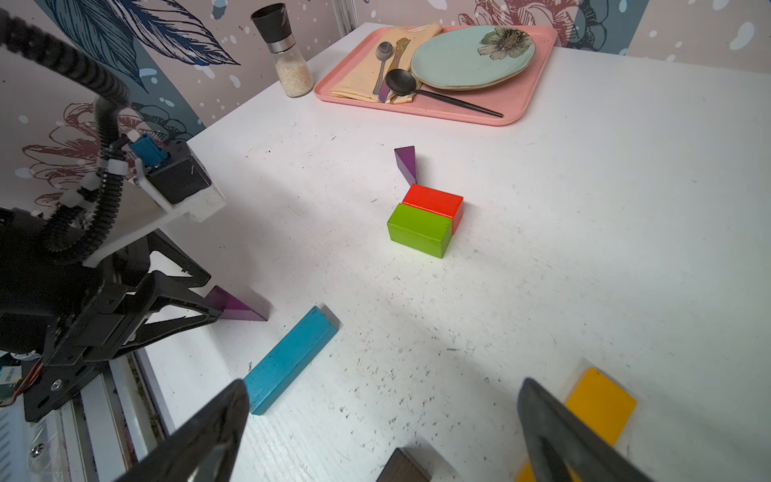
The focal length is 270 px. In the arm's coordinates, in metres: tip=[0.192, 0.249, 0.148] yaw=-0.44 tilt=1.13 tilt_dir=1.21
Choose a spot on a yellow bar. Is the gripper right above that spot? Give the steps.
Yellow bar: at (600, 407)
Spot straight below the gripper: (416, 430)
Offset right in the image ≈ 0.125 m
Offset up in the image ≈ 0.010 m
Image right, in the arm's axes = (cos(yaw), sin(yaw)) = (cos(-0.44), sin(-0.44)) = (0.905, -0.426)
Image up, in the arm's axes = (-sin(yaw), cos(yaw)) = (0.426, 0.905)
Move = offset right · image right + offset up · image up = 0.125 · (0.905, -0.426) + 0.010 · (0.426, 0.905) = (0.117, -0.044) m
Target = tip + move = (0.192, 0.249) + (0.117, -0.044) = (0.309, 0.205) m
Distance to move = √(0.117² + (-0.044)²) = 0.125 m
Lined up (within 0.02 m)? 0.125 ≥ 0.02, so no
